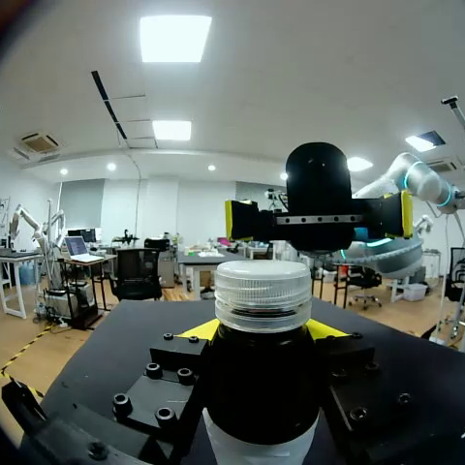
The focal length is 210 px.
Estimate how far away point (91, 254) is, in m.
1.805
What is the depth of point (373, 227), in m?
0.167
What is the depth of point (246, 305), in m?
0.080
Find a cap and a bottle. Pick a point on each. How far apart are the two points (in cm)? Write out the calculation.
Cap: pixel (263, 295), depth ≈ 7.9 cm
Bottle: pixel (261, 387), depth ≈ 7.2 cm
Offset in the image plane ≈ 4.2 cm
Depth offset = 7.9 − 7.2 = 0.7 cm
Total distance = √(offset in the image plane² + depth offset²) = √(4.2² + 0.7²) = 4.3 cm
